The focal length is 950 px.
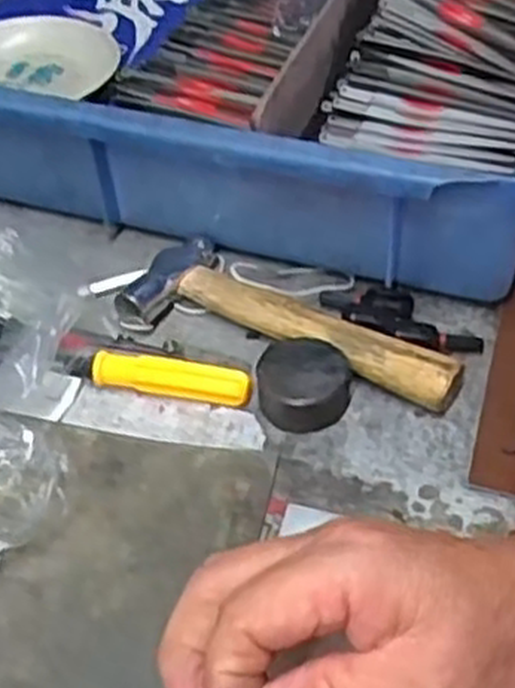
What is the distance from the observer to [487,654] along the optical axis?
0.26m

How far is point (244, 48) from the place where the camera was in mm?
581

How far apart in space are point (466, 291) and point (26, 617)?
0.800ft

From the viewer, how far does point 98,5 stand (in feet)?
2.28

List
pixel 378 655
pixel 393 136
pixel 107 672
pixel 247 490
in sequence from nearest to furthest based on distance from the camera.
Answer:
pixel 378 655 < pixel 107 672 < pixel 247 490 < pixel 393 136

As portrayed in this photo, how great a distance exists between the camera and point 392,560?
0.26 m

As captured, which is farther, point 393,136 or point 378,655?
point 393,136

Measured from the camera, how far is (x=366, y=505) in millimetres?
374

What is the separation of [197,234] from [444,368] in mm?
150

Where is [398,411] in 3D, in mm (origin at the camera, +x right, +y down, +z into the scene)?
(60, 29, 406)

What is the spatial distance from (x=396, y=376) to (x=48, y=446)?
0.15 metres

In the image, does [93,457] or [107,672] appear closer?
[107,672]

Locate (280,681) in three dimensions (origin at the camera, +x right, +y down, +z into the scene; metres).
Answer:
(0.006, 0.094, 0.266)

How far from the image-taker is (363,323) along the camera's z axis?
0.43 meters

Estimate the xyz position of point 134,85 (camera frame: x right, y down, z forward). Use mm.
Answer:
(-72, -152, 552)

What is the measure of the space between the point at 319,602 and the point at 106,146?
26.3 cm

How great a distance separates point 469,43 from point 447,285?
154mm

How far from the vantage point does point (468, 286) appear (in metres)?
0.45

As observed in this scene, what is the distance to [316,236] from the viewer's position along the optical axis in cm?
45.1

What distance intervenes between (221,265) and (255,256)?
0.02 m

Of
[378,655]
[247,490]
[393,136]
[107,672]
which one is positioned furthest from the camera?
[393,136]

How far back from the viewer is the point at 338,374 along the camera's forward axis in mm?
396
